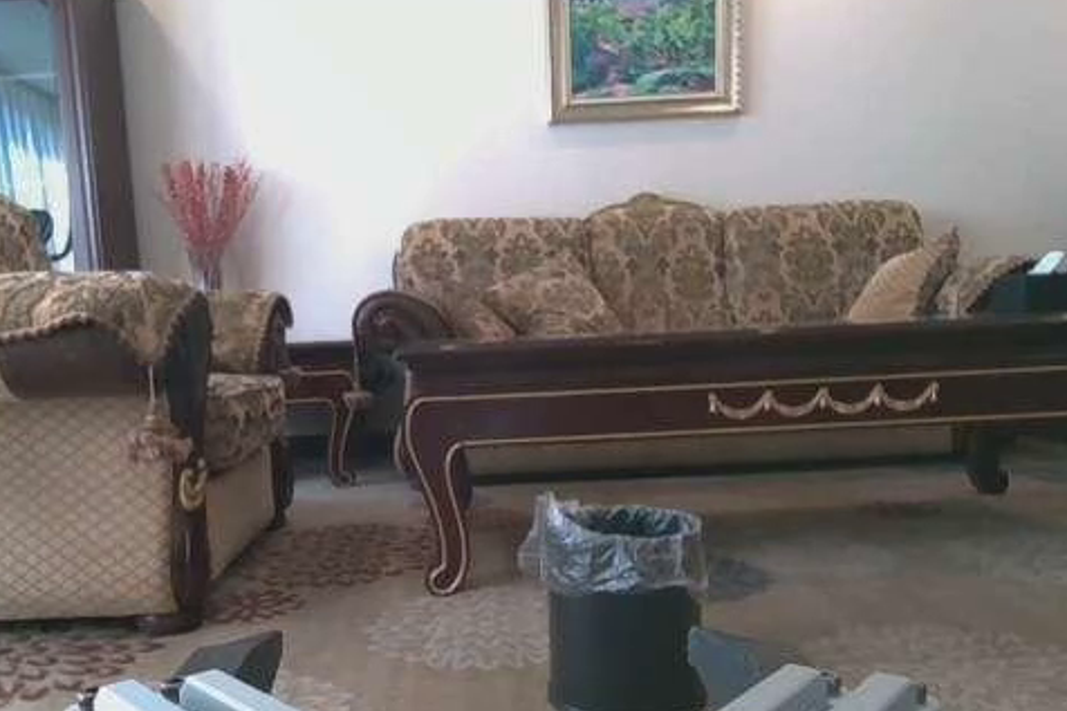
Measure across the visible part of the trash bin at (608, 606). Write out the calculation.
Real size ≈ 20.5 cm
Edge pixels: (550, 606), (700, 606)
Size in the image = 700 − 550 = 150 px
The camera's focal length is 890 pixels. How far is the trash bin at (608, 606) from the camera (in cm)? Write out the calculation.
Distance = focal length × real size ÷ size in the image = 890 × 20.5 ÷ 150 = 121.6 cm
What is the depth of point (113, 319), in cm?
142.9
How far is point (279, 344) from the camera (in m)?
2.488
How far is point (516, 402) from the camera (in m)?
1.788
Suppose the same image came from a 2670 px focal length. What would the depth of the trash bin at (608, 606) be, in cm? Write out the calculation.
Distance = focal length × real size ÷ size in the image = 2670 × 20.5 ÷ 150 = 364.9 cm
